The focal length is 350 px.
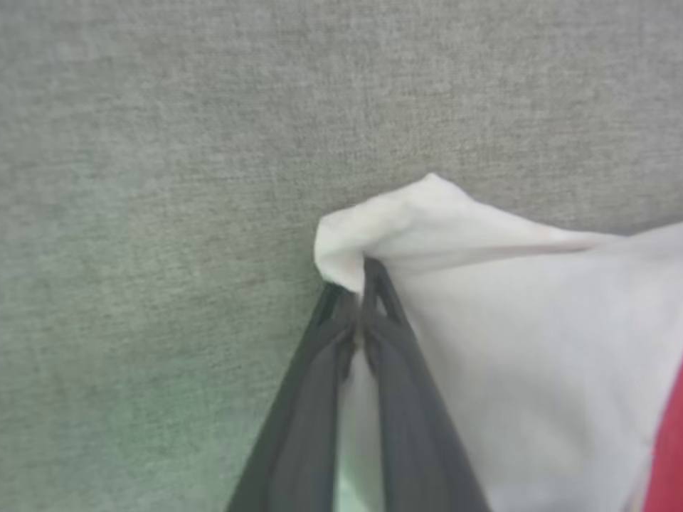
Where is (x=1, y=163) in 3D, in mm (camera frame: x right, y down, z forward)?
(-75, -20, 80)

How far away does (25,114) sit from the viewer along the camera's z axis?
0.256 ft

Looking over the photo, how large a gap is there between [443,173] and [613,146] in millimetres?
48

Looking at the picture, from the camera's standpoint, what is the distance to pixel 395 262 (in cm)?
9.0

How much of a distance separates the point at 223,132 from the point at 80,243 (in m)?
0.041

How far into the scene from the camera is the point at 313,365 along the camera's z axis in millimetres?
70

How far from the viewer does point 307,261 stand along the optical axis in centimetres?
8.7

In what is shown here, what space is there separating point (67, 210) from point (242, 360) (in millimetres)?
53

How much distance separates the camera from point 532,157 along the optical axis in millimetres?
84

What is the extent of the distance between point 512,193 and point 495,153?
11 millimetres

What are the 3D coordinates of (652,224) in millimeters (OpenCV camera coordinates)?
(88, -9, 89)

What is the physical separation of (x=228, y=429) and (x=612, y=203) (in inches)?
4.75

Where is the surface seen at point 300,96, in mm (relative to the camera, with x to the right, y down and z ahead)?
(-9, -36, 79)

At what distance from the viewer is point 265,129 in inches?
3.15

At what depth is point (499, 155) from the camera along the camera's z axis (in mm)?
83

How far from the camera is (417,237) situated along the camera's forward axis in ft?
0.283

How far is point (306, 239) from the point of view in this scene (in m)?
0.086

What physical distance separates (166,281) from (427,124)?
0.073m
